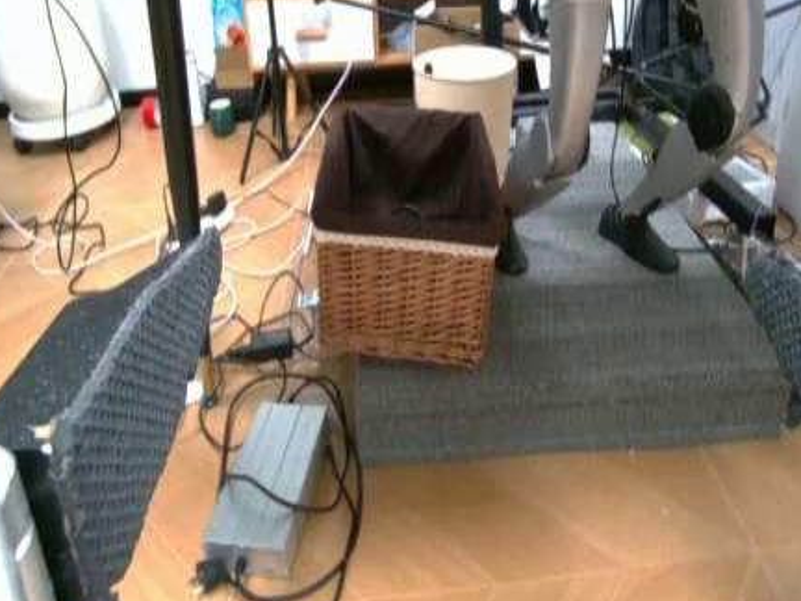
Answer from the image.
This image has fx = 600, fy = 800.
Judging from the image, the wicker basket @ (403, 297) is about 0.286 meters long.
